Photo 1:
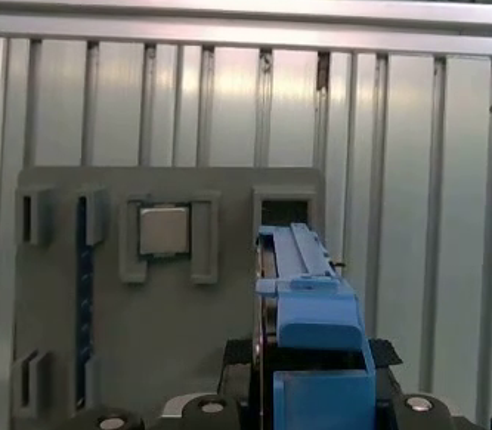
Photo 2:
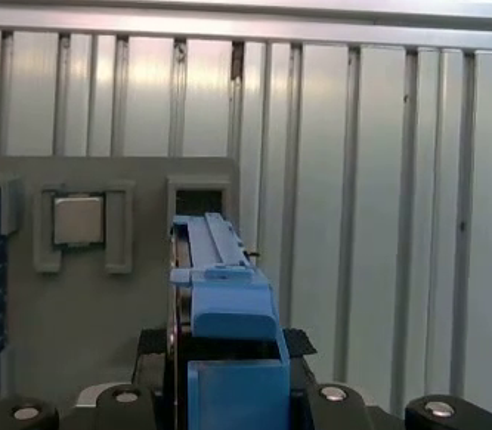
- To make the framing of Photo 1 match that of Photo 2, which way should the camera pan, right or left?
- right
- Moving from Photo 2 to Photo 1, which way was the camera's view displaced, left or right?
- left
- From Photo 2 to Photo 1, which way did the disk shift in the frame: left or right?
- right
